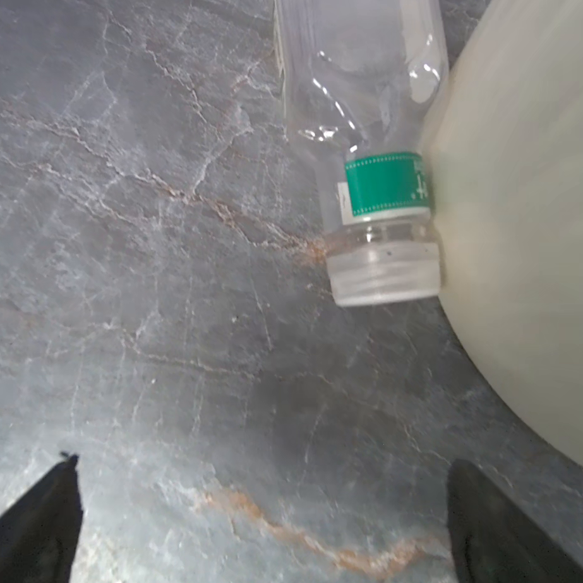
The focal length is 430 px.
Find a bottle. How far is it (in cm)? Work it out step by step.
Position in the image: (376, 50)
Edge pixels: (282, 95), (445, 79)
Size in pixels = sqrt((445 - 282)^2 + (95 - 79)^2) = 164 px
True size ≈ 5.8 cm
Depth = focal length * true size / size in pixels = 430 * 5.8 / 164 = 15.2 cm
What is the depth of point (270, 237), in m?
0.186
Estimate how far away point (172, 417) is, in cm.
16.9
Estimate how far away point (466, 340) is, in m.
0.171
